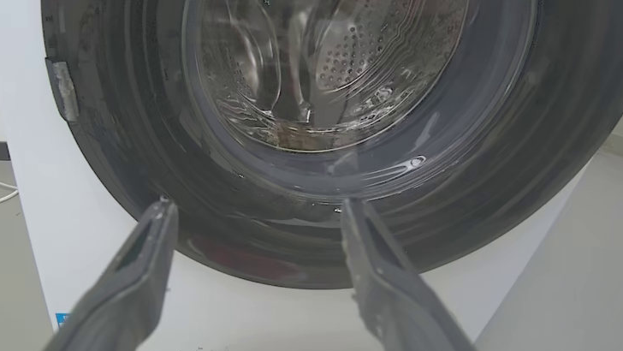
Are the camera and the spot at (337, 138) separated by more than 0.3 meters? Yep
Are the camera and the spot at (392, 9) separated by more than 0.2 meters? Yep
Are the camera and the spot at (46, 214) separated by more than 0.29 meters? Yep
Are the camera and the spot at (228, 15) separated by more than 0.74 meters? Nope
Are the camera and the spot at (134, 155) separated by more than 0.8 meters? Nope
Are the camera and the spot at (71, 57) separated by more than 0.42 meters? Nope
